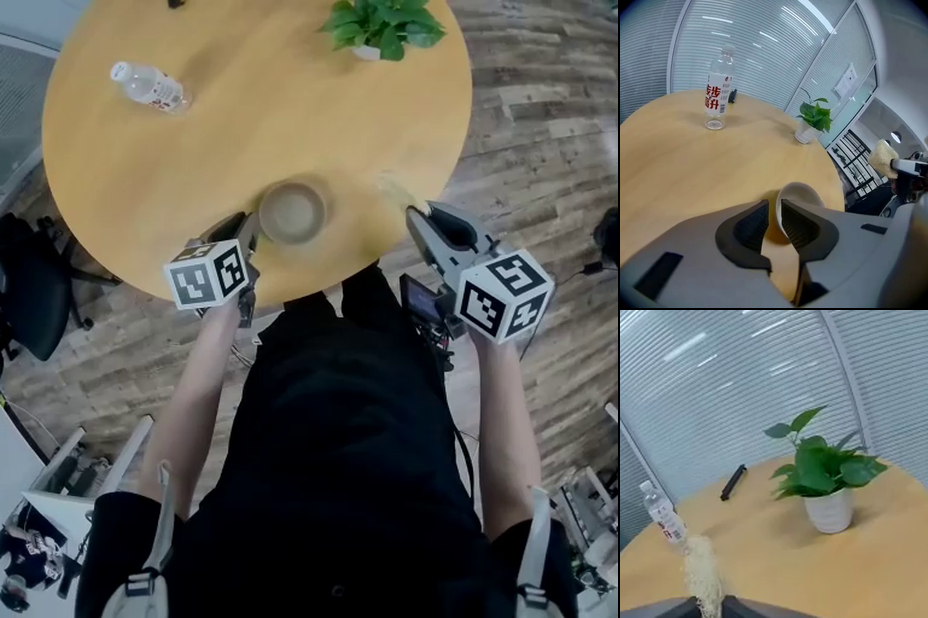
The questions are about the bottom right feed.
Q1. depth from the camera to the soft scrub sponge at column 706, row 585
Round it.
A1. Around 9 cm.

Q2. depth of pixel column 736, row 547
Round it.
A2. Around 45 cm.

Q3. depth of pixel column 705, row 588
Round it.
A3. Around 9 cm.

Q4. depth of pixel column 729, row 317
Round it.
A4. Around 79 cm.

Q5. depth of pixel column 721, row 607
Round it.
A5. Around 9 cm.

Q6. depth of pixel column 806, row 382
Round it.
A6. Around 88 cm.

